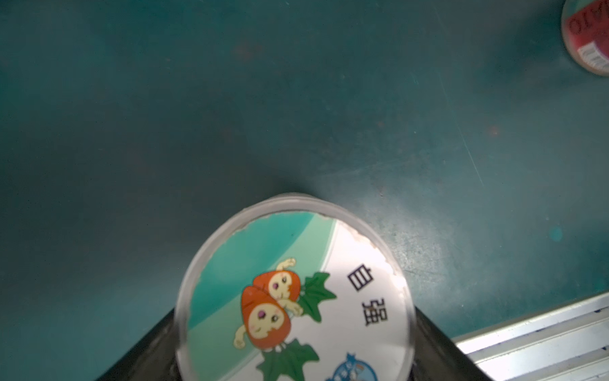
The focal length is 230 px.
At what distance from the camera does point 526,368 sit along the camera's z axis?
0.646 feet

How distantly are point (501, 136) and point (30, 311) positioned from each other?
396 mm

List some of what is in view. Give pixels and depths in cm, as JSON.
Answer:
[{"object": "seed jar", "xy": [291, 297], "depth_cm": 7.5}]

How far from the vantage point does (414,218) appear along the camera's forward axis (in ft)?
0.619

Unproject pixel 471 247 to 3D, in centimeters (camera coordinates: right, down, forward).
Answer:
(13.6, 4.3, 19.3)

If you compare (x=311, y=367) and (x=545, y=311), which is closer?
(x=311, y=367)

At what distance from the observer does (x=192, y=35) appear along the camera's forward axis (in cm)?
17.3

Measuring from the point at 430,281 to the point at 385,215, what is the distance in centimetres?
6.3

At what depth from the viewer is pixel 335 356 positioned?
75 mm

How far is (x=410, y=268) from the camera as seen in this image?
189mm

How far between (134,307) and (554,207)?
1.144 ft

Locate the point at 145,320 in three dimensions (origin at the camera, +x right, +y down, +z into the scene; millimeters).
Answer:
(-125, 96, 175)

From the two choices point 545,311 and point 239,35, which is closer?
point 239,35

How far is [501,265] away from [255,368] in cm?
21.6

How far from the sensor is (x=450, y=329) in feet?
0.634

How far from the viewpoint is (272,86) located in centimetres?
17.8

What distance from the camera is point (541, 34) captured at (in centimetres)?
19.2

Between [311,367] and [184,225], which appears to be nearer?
[311,367]
